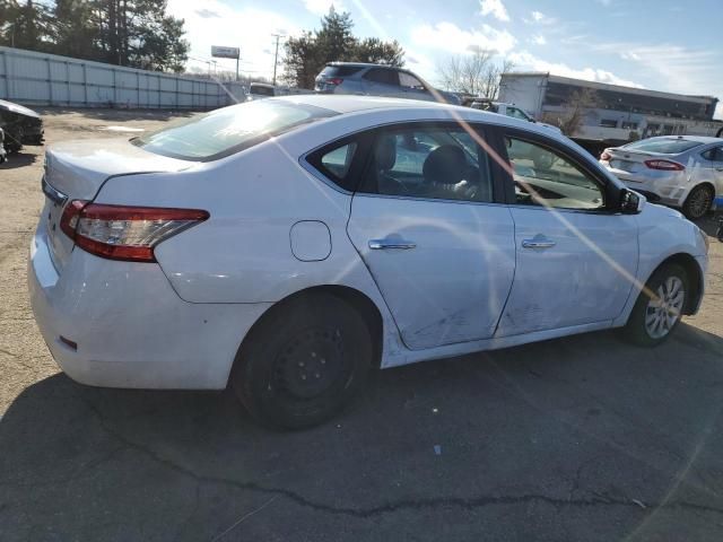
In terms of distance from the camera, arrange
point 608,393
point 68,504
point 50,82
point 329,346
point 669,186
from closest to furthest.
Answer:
point 68,504 → point 329,346 → point 608,393 → point 669,186 → point 50,82

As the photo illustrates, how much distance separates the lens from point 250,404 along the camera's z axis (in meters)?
2.72

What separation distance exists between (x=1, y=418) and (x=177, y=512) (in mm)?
1150

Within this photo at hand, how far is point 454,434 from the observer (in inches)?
119

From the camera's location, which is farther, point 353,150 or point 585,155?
point 585,155

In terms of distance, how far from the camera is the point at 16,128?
11.2m

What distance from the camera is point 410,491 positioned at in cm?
255

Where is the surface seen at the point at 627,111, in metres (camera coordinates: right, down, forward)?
(34.91, -20.97, 74.50)

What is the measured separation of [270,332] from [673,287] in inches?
131

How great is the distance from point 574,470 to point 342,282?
4.84 ft

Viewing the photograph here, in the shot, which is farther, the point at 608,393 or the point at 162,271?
the point at 608,393

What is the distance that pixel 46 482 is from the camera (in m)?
2.38

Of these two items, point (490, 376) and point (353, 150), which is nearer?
point (353, 150)

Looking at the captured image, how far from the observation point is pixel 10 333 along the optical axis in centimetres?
360

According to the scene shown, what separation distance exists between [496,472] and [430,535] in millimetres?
586

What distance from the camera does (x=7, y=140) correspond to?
10.7m

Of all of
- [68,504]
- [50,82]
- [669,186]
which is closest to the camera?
[68,504]

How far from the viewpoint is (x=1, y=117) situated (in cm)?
1099

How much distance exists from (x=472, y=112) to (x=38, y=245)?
2.48 meters

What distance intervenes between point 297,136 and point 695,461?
2.64m

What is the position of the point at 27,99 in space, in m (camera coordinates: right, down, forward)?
(-15.12, -7.75, 25.72)

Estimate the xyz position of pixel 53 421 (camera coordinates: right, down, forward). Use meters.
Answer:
(-1.52, 0.74, 2.80)

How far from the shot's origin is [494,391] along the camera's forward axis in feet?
11.6
